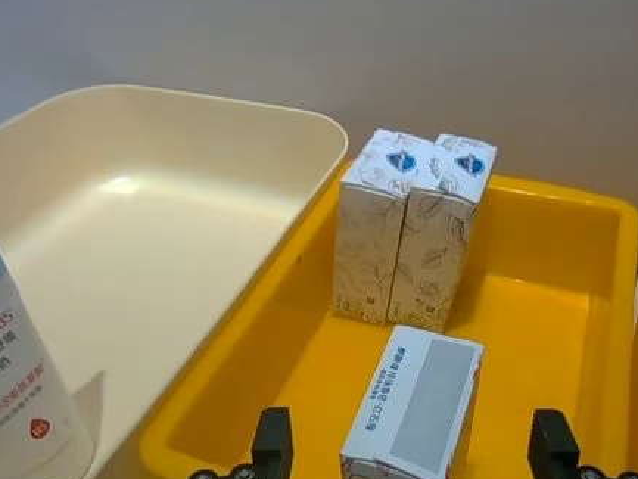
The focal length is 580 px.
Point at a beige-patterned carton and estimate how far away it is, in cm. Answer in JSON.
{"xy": [441, 208], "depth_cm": 29.1}
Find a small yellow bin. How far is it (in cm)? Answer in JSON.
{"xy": [545, 289], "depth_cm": 38.2}
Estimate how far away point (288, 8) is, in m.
0.365
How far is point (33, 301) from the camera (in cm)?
38.5
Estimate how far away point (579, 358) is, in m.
0.340
